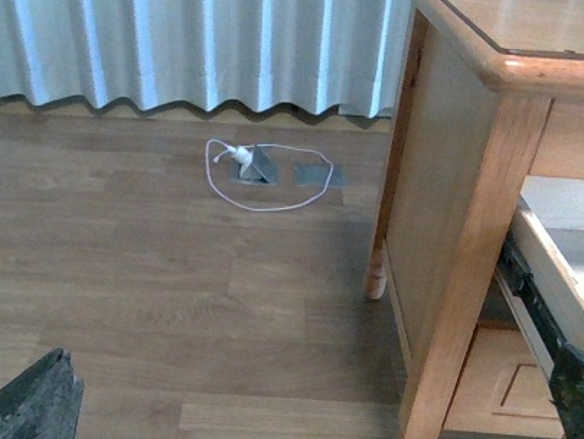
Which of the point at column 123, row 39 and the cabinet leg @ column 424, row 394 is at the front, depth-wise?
cabinet leg @ column 424, row 394

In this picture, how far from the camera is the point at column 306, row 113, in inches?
72.1

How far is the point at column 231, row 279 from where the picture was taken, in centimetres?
104.1

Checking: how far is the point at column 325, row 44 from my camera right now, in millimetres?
1614

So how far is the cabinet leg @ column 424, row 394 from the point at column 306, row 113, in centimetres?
134.0

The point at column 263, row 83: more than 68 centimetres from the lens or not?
yes

